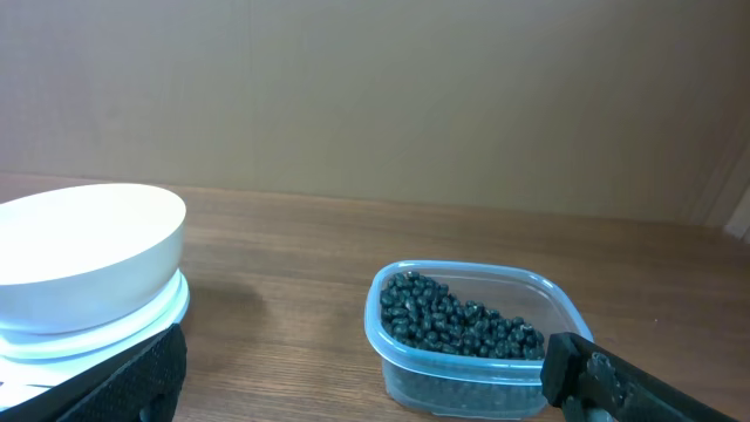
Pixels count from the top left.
Before grasping the white bowl at [91, 236], should you move the gripper right?
Answer: no
The white bowl at [91, 236]: still ahead of the fingertips after they advance 50 cm in the direction they face?
Answer: no
